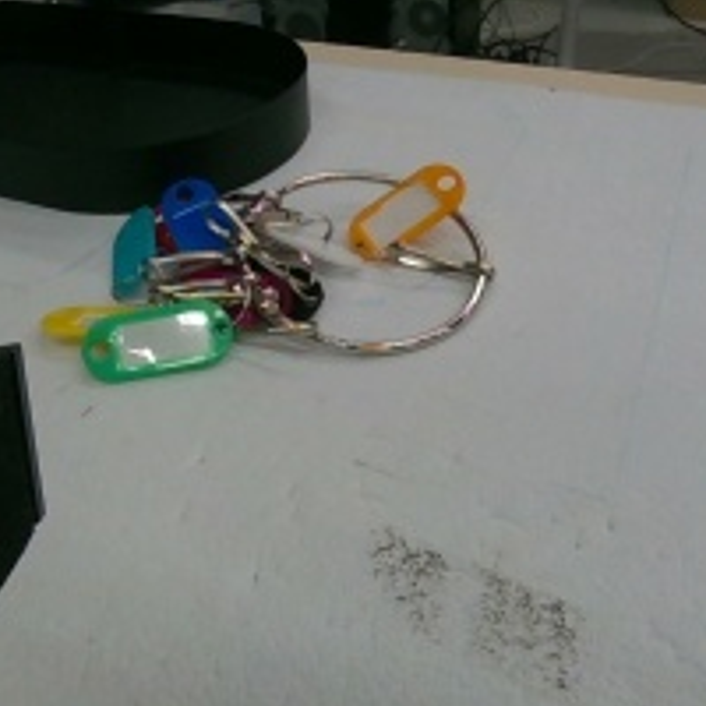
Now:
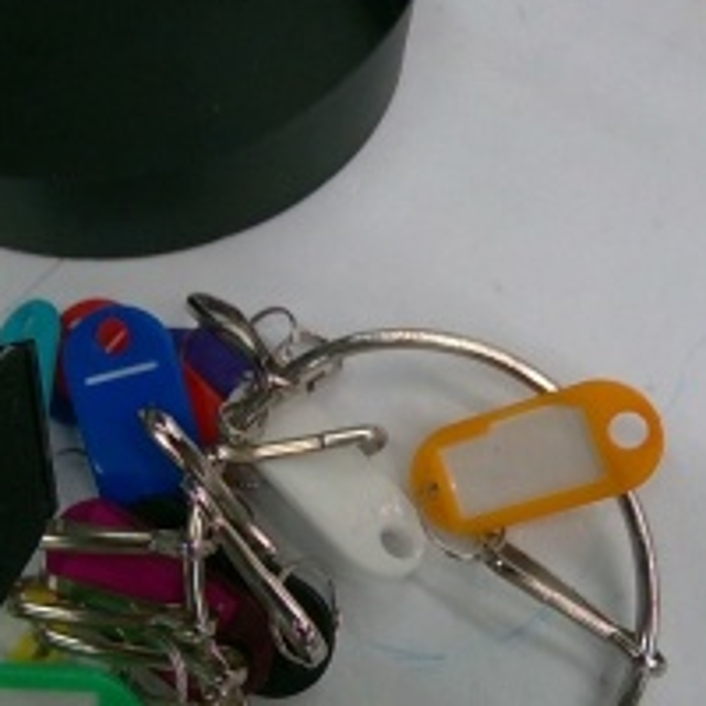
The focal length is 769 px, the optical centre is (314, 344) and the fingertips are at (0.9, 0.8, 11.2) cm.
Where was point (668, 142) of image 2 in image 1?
[461, 125]
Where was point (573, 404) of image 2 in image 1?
[418, 182]
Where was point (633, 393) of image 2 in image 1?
[445, 167]
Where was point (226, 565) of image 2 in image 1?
[259, 266]
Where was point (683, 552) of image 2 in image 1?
[498, 236]
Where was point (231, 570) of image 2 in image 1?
[262, 268]
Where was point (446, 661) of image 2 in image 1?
[385, 301]
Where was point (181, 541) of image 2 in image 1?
[234, 252]
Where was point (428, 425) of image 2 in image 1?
[351, 215]
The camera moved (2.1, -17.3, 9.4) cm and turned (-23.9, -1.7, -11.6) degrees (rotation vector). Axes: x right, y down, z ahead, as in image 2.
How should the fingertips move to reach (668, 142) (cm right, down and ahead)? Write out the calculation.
Match in image 1: (461, 125)
Lens distortion: small
Corrected for the turn = (461, 125) rotated by (23.9, 1.7, 11.6) degrees = (613, -247)
Shift in y = -247 − 142 = -389 px
Pixels from centre = -247 − 344 = -591 px
Depth = (focal length × move down − pixels from centre × move ahead) ÷ shift = (769 × (-17.3) − (-591) × 9.4) ÷ (-389) = (-13303.7 − (-5555.4)) ÷ (-389) = -7748.3 ÷ (-389) = 19.9 cm
Right of the camera = (x − centre x) × depth ÷ focal length = (668 − 314) × 19.9 ÷ 769 = 9.2 cm
Down from the camera = (y − centre y) × depth ÷ focal length = (142 − 344) × 19.9 ÷ 769 = -5.2 cm
Offset = (right, down, depth) − fingertips = (9.2, -5.2, 19.9) − (0.9, 0.8, 11.2) = (8.3, -6.0, 8.7) cm
Is that point where the fingertips would close? no
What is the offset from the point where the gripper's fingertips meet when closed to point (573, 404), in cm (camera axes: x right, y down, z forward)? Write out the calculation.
Match in image 1: (418, 182)
Lens distortion: small
Corrected for the turn = (418, 182) rotated by (23.9, 1.7, 11.6) degrees = (538, -175)
Shift in y = -175 − 404 = -579 px
Pixels from centre = -175 − 344 = -519 px
Depth = (focal length × move down − pixels from centre × move ahead) ÷ shift = (769 × (-17.3) − (-519) × 9.4) ÷ (-579) = (-13303.7 − (-4878.6)) ÷ (-579) = -8425.1 ÷ (-579) = 14.6 cm
Right of the camera = (x − centre x) × depth ÷ focal length = (573 − 314) × 14.6 ÷ 769 = 4.9 cm
Down from the camera = (y − centre y) × depth ÷ focal length = (404 − 344) × 14.6 ÷ 769 = 1.1 cm
Offset = (right, down, depth) − fingertips = (4.9, 1.1, 14.6) − (0.9, 0.8, 11.2) = (4.0, 0.3, 3.4) cm
Is that point where the fingertips would close? no
